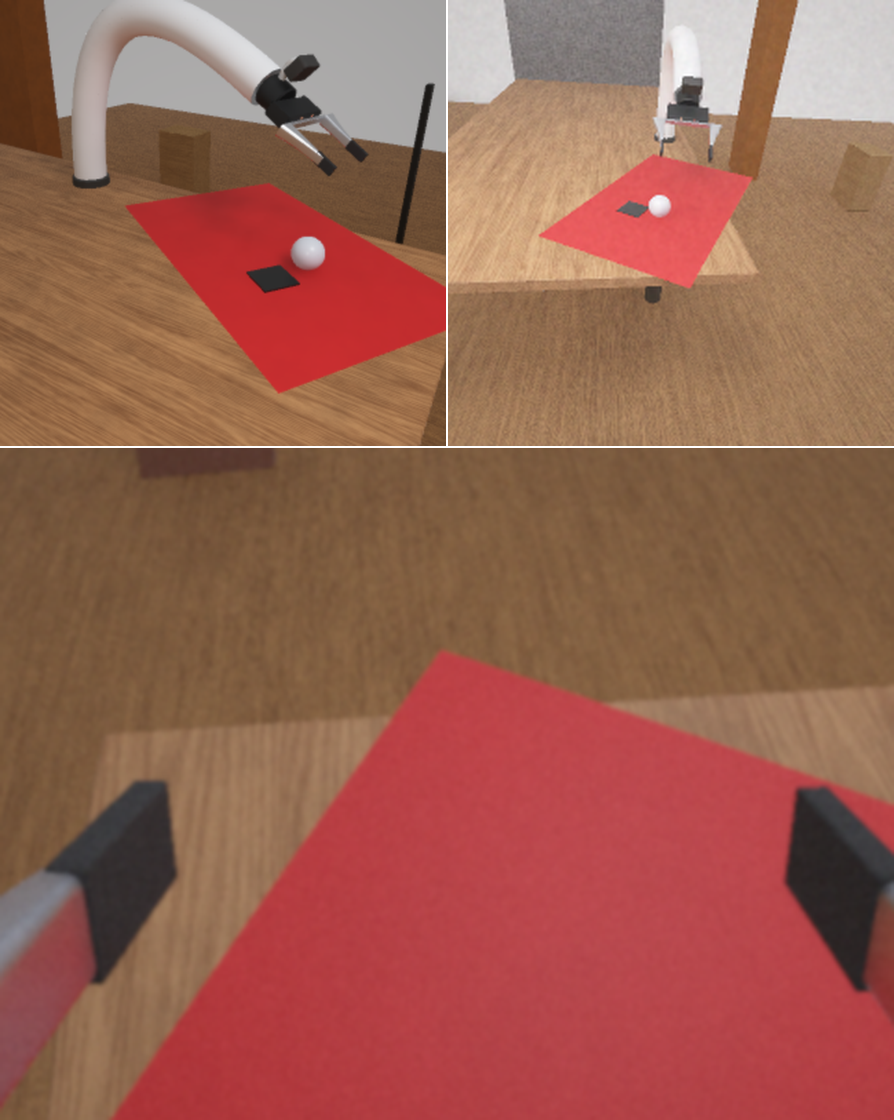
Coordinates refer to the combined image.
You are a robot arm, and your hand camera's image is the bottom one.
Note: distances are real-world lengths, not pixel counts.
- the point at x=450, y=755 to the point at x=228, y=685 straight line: 4.5 feet.
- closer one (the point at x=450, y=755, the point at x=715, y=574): The point at x=450, y=755.
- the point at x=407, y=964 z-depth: 1.1 feet.
